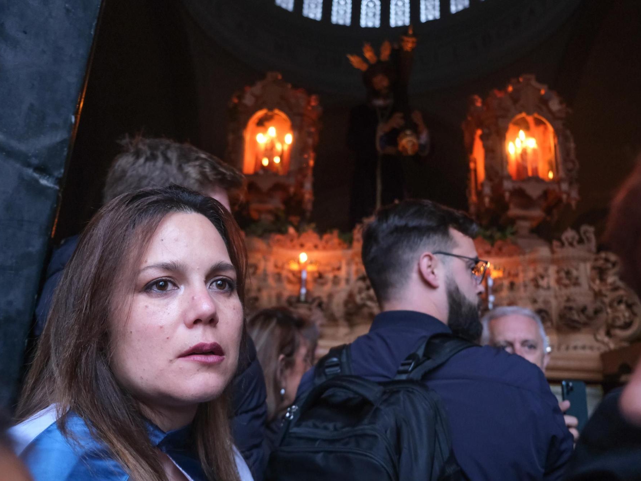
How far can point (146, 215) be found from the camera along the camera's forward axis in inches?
48.4

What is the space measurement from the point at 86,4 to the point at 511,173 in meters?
5.68

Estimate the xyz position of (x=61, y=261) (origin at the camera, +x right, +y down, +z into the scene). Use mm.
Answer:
(-694, 57, 1617)

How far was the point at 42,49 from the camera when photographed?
1.39 meters

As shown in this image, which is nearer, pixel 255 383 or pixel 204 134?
pixel 255 383

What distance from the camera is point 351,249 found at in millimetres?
5567

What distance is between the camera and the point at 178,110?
807 cm

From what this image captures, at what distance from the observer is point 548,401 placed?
1504mm

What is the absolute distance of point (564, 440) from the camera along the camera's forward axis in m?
1.50

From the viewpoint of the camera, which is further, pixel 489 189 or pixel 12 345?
pixel 489 189

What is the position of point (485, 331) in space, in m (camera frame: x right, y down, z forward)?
(0.80, 0.44, 2.97)

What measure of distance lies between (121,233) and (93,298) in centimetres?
14

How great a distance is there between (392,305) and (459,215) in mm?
426

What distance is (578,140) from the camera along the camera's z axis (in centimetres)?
925

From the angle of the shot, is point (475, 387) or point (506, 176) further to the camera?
point (506, 176)

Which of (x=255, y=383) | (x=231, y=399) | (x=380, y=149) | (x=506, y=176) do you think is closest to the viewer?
(x=231, y=399)

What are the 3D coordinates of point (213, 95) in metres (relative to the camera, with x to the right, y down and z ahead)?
(-1.63, -2.21, 9.27)

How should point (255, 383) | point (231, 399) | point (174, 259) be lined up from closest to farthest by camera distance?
point (174, 259)
point (231, 399)
point (255, 383)

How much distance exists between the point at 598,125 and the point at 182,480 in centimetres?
930

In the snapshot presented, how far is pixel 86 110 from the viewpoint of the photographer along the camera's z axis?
3.35 meters

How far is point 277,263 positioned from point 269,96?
233cm

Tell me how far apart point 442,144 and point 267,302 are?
6349 millimetres

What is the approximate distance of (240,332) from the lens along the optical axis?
4.02 ft
